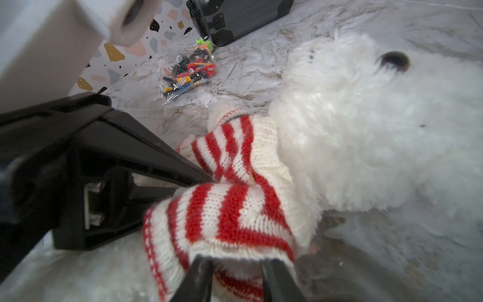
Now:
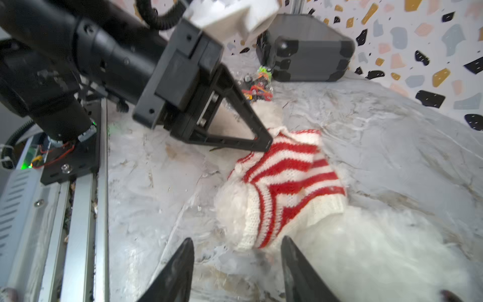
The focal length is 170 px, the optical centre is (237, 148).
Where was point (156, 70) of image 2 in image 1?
moved
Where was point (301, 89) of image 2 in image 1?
[250, 41]
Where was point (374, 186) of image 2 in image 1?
hidden
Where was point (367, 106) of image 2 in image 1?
[331, 21]
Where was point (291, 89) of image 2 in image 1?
[238, 47]
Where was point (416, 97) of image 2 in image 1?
out of view
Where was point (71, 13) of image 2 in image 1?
moved
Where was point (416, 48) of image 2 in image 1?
out of view
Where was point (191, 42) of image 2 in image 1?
moved
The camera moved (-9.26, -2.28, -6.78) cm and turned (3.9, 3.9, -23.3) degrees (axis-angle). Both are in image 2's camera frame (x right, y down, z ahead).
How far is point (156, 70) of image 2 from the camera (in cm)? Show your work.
Match in image 1: it moved, so can't triangulate
Depth by eye ≈ 9.8 cm
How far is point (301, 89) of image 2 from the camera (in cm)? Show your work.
Match in image 1: (250, 41)
Lens distortion: small, but non-square pixels can throw off triangulation
Depth by eye ≈ 46.8 cm
